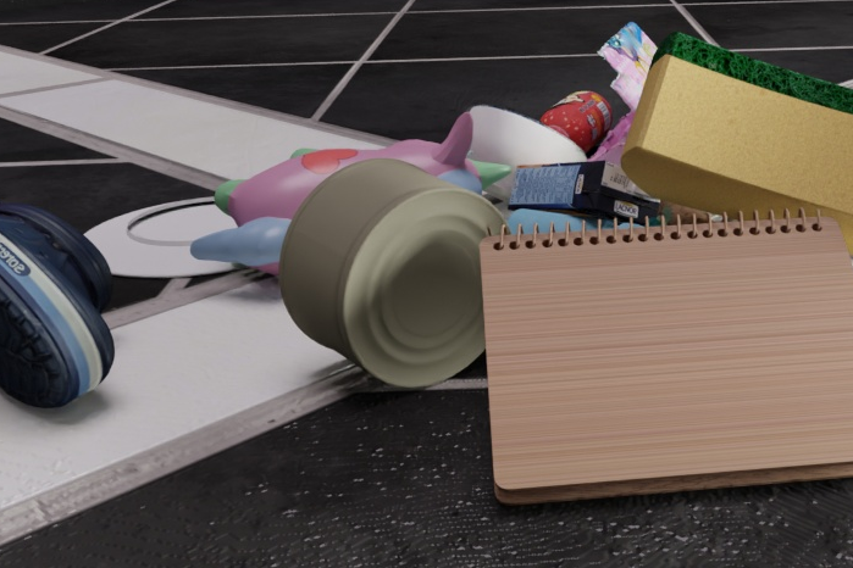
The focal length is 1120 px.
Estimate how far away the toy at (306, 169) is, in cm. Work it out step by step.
Edges: (190, 250), (471, 141)
True size ≈ 23.2 cm
Apparent size = √((471 - 190)² + (250 - 141)²) = 301 px
Distance from the camera = focal length · true size / apparent size = 1120 · 23.2 / 301 = 86.3 cm
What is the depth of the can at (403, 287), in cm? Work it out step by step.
Edges: (393, 159), (393, 386)
True size ≈ 14.0 cm
Apparent size = 386 - 159 = 227 px
Distance from the camera = focal length · true size / apparent size = 1120 · 14.0 / 227 = 69.1 cm
